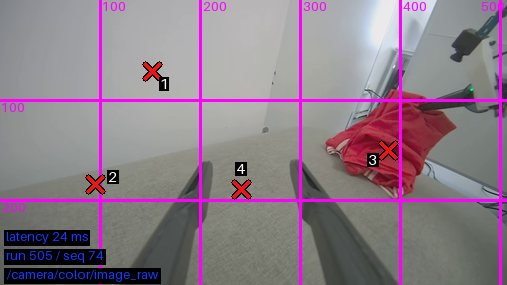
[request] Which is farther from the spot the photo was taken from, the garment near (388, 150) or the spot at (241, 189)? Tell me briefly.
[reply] It would be the garment near (388, 150).
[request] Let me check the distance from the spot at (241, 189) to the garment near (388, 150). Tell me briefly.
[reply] ~28.6 cm
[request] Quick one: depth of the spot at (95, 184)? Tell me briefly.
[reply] Maybe 24.0 cm.
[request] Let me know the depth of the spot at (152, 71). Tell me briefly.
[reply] Around 40.0 cm.
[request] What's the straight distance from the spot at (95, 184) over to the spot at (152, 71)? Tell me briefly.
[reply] My estimate is 25.3 cm.
